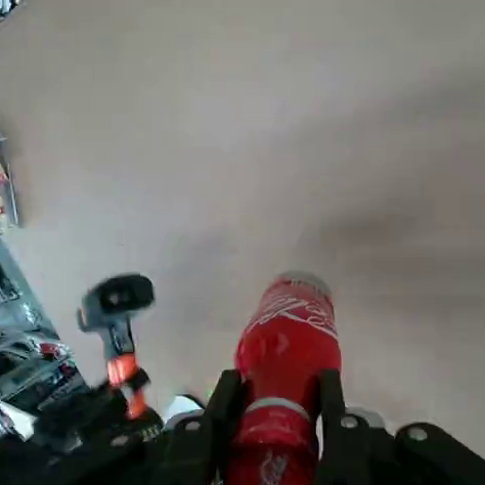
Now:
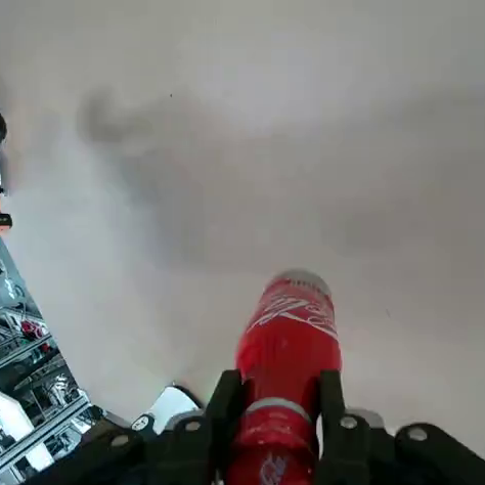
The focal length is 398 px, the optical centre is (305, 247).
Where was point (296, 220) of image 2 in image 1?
[273, 239]
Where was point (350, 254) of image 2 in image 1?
[320, 266]
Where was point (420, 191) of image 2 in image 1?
[370, 210]
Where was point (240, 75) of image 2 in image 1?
[215, 118]
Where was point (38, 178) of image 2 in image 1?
[49, 211]
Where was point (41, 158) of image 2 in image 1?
[50, 193]
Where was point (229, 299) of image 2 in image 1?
[223, 311]
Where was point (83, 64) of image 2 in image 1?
[82, 112]
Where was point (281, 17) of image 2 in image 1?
[244, 71]
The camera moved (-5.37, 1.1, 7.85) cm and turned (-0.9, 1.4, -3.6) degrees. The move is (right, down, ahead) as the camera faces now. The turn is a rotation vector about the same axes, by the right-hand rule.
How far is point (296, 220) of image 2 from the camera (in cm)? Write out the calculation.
Match in image 1: (273, 239)
Lens distortion: small
Without the rotation = (273, 239) rotated by (0.9, -1.4, 3.6) degrees = (264, 230)
Parallax in x = 264 - 296 = -32 px
Pixels from centre = 264 - 305 = -41 px
Depth = (focal length × move right - pixels from centre × move ahead) / parallax = (398 × (-5.37) - (-41) × 7.85) / (-32) = (-2137.26 - (-321.85)) / (-32) = -1815.41 / (-32) = 56.7 cm
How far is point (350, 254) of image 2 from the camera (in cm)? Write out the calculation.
Match in image 1: (320, 266)
Lens distortion: small
Without the rotation = (320, 266) rotated by (0.9, -1.4, 3.6) degrees = (309, 260)
Parallax in x = 309 - 350 = -41 px
Pixels from centre = 309 - 305 = 4 px
Depth = (focal length × move right - pixels from centre × move ahead) / parallax = (398 × (-5.37) - 4 × 7.85) / (-41) = (-2137.26 - 31.4) / (-41) = -2168.66 / (-41) = 52.9 cm
